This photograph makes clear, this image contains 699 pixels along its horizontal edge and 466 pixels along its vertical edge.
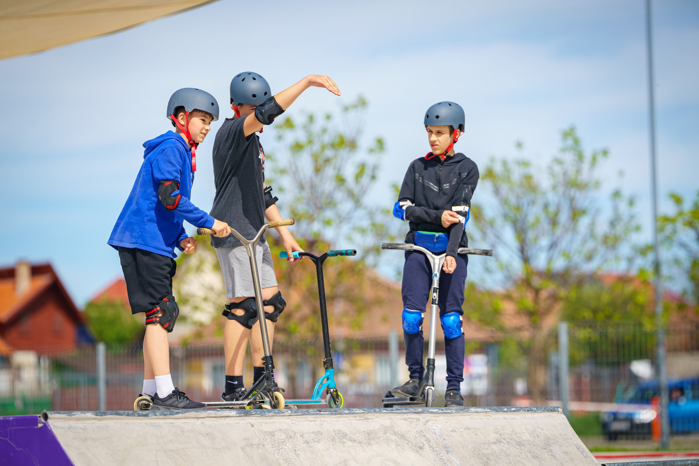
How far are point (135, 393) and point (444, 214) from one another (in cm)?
1923

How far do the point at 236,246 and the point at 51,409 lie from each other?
21484mm

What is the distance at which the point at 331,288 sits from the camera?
34.7 metres

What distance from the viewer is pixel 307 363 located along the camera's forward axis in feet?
90.4

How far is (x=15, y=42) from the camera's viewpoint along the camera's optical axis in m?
12.3

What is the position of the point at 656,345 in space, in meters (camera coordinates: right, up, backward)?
(5.61, -2.07, -24.44)

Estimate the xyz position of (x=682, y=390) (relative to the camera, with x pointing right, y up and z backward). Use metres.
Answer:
(6.30, -2.97, -25.25)

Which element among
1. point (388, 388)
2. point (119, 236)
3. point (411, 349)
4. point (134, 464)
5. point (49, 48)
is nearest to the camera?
point (134, 464)

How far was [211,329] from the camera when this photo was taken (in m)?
60.1

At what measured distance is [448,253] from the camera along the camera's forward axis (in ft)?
30.8

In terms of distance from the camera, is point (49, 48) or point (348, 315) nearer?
point (49, 48)

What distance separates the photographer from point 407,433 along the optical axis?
22.4ft

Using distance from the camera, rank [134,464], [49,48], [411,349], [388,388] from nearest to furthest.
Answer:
[134,464]
[411,349]
[49,48]
[388,388]

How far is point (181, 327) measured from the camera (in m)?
71.6

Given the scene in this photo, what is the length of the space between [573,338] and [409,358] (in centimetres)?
1686

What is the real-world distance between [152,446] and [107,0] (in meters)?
6.43

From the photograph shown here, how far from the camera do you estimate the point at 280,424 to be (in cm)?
629

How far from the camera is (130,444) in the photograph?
5410 mm

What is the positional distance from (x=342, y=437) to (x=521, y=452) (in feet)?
4.19

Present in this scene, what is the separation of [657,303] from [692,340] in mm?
9900

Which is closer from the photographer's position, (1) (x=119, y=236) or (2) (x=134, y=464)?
(2) (x=134, y=464)

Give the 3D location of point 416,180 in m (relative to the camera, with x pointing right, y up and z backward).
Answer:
(0.51, 0.40, -10.13)

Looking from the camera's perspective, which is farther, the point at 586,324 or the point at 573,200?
the point at 573,200
